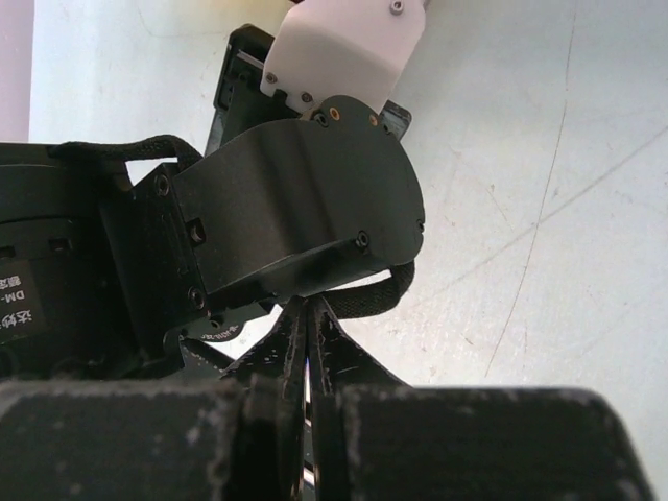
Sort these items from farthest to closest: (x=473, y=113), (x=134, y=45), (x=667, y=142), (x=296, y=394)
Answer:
(x=134, y=45)
(x=473, y=113)
(x=667, y=142)
(x=296, y=394)

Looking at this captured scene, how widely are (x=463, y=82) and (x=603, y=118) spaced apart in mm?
89

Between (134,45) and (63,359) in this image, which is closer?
(63,359)

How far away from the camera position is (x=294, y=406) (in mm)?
66

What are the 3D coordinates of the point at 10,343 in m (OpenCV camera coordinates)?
(-0.082, 0.024, 0.109)

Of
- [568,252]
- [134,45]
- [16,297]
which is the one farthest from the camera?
[134,45]

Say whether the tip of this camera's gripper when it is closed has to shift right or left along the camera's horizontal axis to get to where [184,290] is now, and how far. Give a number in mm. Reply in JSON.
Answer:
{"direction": "left", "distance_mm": 37}

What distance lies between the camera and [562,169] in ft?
0.953

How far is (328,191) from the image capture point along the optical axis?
0.380ft

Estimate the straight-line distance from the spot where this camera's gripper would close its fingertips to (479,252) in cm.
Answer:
20.6

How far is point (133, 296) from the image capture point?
14.0 cm

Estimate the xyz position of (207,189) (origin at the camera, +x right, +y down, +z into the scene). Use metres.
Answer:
(-0.036, -0.017, 0.127)

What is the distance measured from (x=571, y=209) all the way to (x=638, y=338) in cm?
8.7

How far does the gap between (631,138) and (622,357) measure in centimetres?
13.2

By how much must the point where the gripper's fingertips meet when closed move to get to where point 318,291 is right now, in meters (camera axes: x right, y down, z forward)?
(0.004, -0.004, 0.001)

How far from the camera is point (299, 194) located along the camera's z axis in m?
0.112

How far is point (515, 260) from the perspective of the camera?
1.018ft

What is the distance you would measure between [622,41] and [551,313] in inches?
6.63

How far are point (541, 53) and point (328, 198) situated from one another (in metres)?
0.245

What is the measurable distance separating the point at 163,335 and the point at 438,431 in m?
0.127

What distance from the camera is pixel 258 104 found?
0.222 meters

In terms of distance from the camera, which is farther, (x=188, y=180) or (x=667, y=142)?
(x=667, y=142)

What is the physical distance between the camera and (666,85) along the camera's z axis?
0.261 meters

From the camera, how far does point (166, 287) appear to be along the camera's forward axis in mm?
140

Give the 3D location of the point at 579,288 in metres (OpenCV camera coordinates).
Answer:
(0.155, 0.024, 0.293)

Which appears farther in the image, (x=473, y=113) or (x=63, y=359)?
(x=473, y=113)

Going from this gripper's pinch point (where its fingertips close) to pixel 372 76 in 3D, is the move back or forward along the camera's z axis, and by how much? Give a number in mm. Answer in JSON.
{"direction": "forward", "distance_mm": 38}
